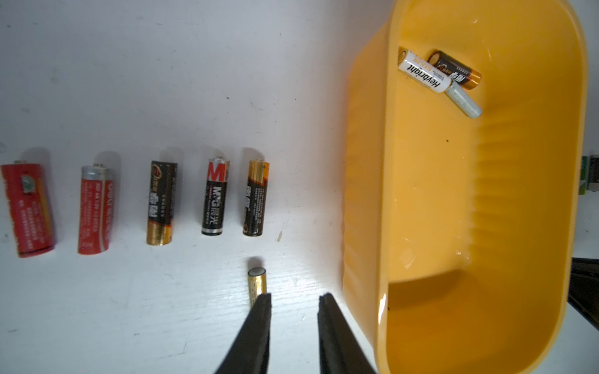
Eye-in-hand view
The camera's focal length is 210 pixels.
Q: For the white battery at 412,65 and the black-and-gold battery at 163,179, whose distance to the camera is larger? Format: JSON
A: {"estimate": "white battery"}
